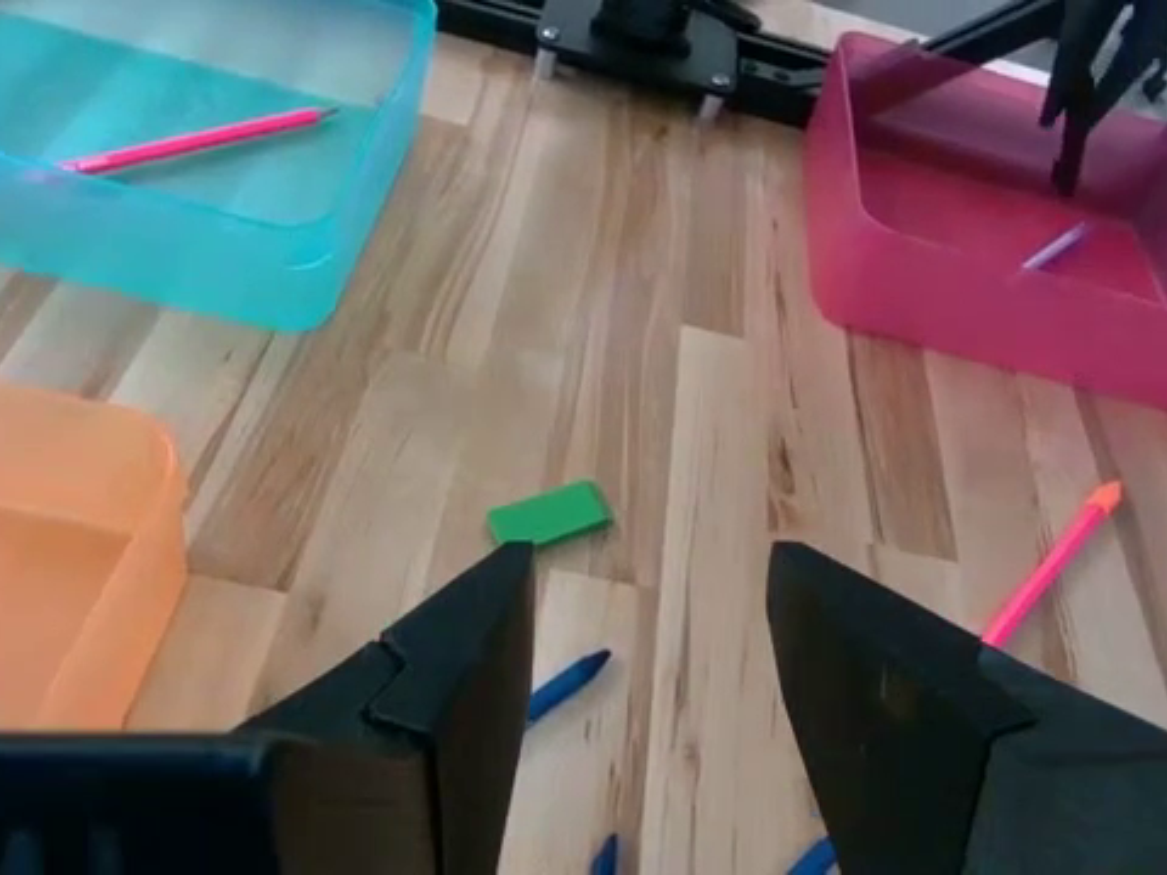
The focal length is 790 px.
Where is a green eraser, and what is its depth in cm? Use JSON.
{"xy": [565, 511], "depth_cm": 31.1}
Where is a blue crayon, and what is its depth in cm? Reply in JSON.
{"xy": [570, 681], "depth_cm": 27.3}
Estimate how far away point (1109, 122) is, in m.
0.487
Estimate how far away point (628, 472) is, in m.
0.334
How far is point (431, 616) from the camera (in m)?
0.081
